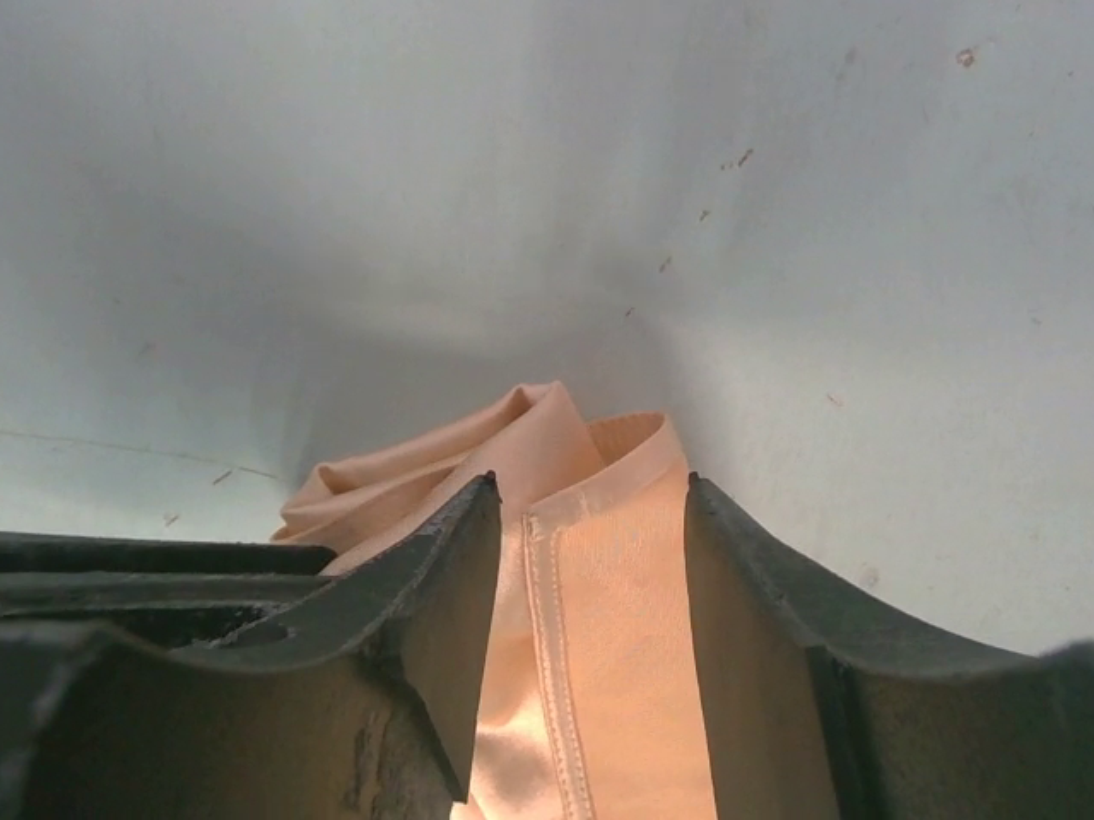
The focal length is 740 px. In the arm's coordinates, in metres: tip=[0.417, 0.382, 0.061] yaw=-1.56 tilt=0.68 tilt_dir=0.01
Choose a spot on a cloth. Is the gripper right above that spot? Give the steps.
Cloth: pixel (588, 718)
Spot straight below the gripper: (591, 456)
Offset right in the image: about -0.001 m
Offset up in the image: about -0.072 m
Image right, in the arm's axes = (cos(yaw), sin(yaw)) = (cos(-1.56), sin(-1.56)) = (0.011, -1.000)
Image up, in the arm's axes = (-sin(yaw), cos(yaw)) = (1.000, 0.011)
Move = offset right * image right + offset up * image up = -0.001 * (0.011, -1.000) + (-0.072) * (1.000, 0.011) = (-0.072, 0.000) m
Target = tip + move = (0.417, 0.382) + (-0.072, 0.000) = (0.345, 0.382) m
Length of the move = sqrt((-0.072)^2 + 0.000^2) = 0.072 m
Lined up (within 0.02 m)? 0.072 >= 0.02, so no
